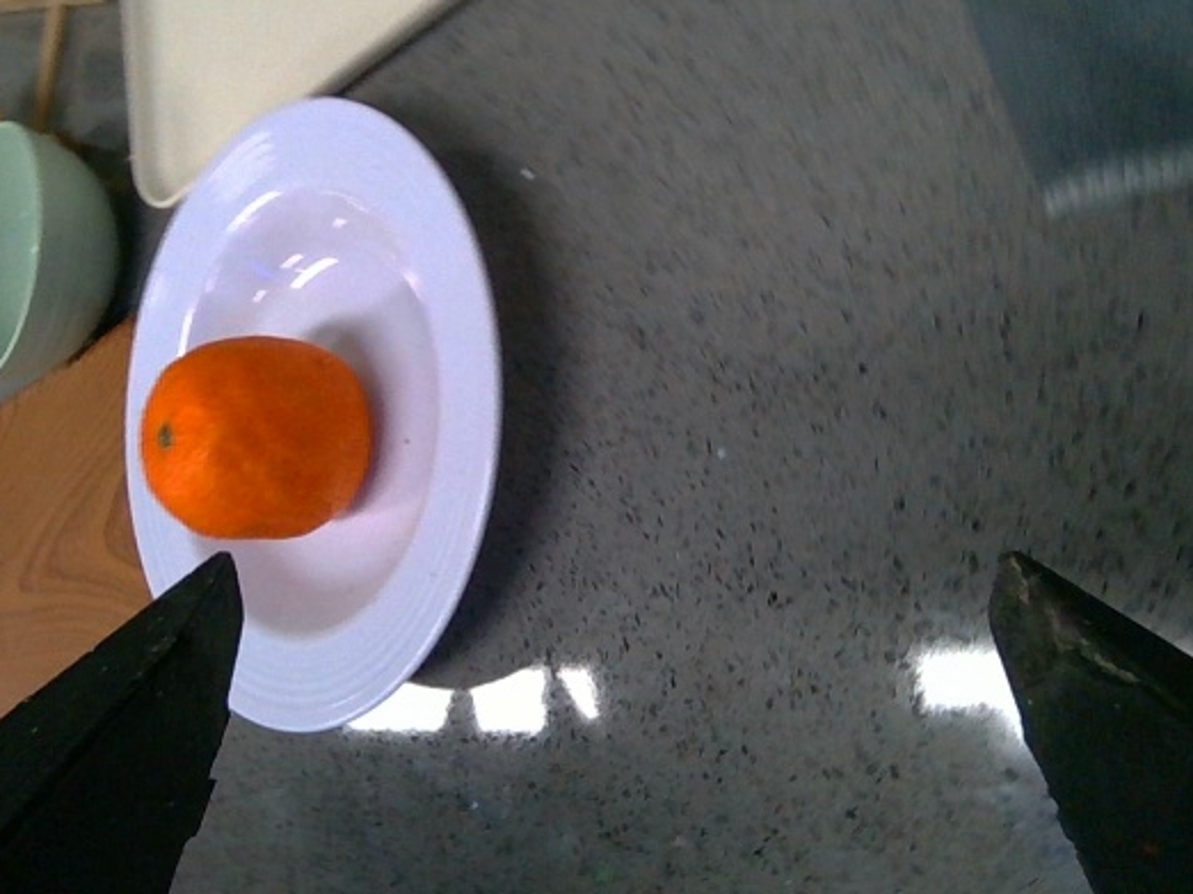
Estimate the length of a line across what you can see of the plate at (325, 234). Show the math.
Physical span ≈ 20.0 cm
Edges: (313, 101), (313, 730)
Span in pixels = 730 - 101 = 629 px
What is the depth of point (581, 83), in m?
0.251
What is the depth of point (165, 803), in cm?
8.4
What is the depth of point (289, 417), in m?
0.272
